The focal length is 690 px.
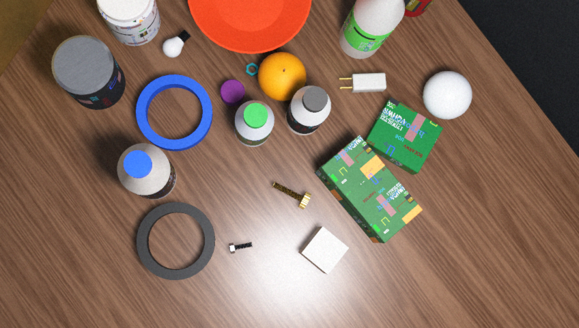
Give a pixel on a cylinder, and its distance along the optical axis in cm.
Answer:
[232, 92], 93.6 cm

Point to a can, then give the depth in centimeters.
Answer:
(88, 72), 83.4 centimeters

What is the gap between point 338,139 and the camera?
966mm

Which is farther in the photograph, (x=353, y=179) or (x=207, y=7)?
(x=207, y=7)

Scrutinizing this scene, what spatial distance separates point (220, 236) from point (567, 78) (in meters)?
0.769

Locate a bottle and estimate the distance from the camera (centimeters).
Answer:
[308, 110], 83.9 centimeters

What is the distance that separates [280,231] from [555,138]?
0.420 meters

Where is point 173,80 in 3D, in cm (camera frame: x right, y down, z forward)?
(-15.6, -11.2, 92.9)

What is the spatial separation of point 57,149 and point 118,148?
80 millimetres

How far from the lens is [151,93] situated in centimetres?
92.4

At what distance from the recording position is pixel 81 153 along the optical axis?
3.055ft

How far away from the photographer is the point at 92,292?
91.4 centimetres

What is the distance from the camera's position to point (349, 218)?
0.956 meters

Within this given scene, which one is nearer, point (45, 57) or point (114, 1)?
point (114, 1)

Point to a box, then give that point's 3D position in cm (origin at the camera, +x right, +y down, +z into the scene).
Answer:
(368, 190), at (10.2, 3.5, 88.8)

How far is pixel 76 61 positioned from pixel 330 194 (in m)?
0.376

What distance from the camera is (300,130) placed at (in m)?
0.924

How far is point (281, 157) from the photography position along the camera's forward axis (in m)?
0.956

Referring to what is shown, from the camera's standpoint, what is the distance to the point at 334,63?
38.46 inches

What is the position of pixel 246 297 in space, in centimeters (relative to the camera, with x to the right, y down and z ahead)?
(-5.9, 18.0, 93.1)

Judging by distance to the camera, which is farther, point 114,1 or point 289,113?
point 289,113
